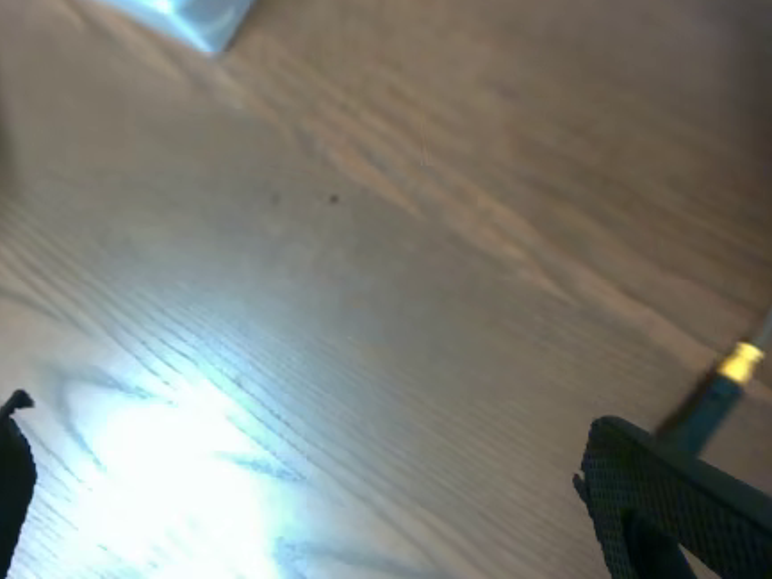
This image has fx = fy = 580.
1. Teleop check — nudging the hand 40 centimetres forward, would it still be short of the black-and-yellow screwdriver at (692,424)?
No
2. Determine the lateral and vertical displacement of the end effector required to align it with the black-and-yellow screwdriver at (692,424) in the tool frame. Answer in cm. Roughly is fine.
22 centimetres to the right; 15 centimetres down
